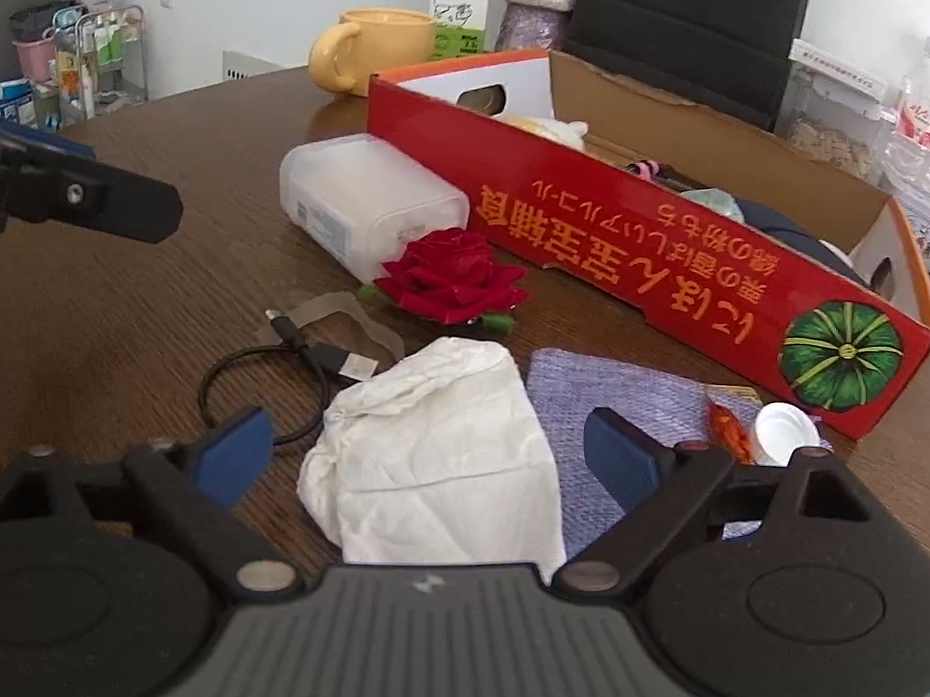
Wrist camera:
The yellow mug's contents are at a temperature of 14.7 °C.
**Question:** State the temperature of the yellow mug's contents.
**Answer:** The yellow mug's contents are at 14.7 °C.

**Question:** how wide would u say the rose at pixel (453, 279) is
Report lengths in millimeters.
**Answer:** My estimate is 50 mm.

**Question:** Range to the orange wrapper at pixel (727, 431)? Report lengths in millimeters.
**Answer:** Looks like 175 mm.

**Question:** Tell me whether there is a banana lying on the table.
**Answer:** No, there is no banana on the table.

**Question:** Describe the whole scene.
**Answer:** A dark gripper reaches over a brown wooden table holding a crumpled white cloth-like item, a purple cloth, a short black cable, a red flower and a translucent plastic container. Behind them are an open red box with yellow lettering and a yellow mug. A black chair back and a small shelf of bottles are visible in the background.

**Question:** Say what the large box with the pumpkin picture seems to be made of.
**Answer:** It seems to be made of cardboard.

